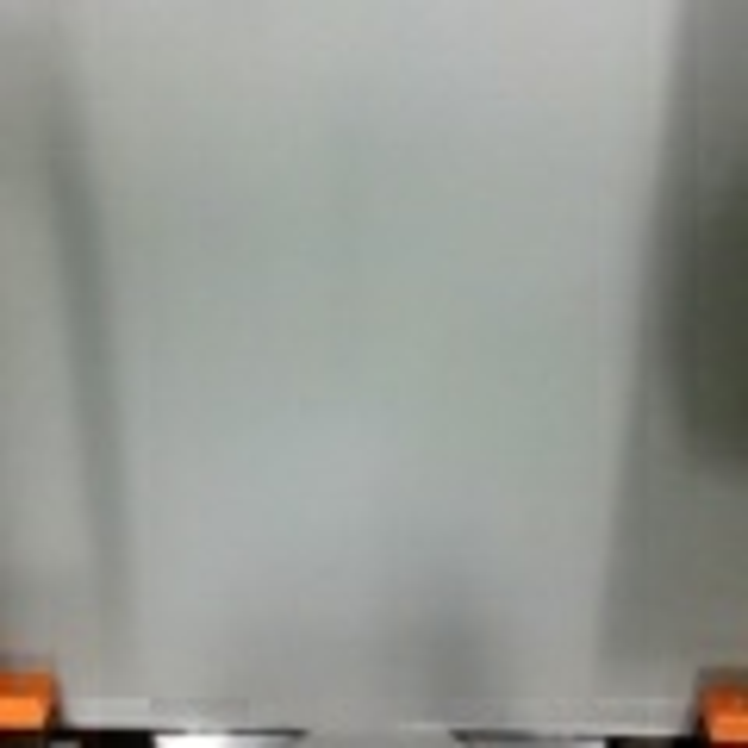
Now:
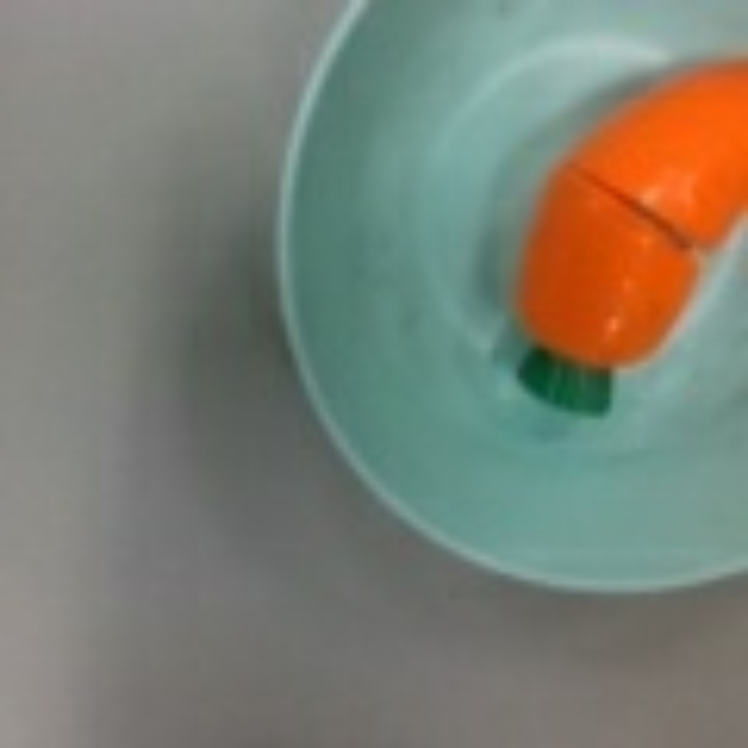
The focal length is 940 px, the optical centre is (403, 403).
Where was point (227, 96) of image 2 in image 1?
out of view
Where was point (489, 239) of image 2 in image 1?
out of view
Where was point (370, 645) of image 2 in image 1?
out of view
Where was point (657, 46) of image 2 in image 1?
out of view
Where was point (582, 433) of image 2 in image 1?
out of view
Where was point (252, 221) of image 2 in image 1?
out of view
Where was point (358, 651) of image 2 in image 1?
out of view
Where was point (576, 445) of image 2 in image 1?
out of view
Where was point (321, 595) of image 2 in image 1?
out of view
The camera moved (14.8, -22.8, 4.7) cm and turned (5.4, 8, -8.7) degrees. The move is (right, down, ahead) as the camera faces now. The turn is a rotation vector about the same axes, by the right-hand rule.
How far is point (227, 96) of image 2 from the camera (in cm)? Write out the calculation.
Same point in image 1: out of view, so can't triangulate
Depth ≈ 20.7 cm
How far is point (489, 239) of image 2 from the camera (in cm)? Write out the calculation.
Same point in image 1: out of view, so can't triangulate
Depth ≈ 20.8 cm
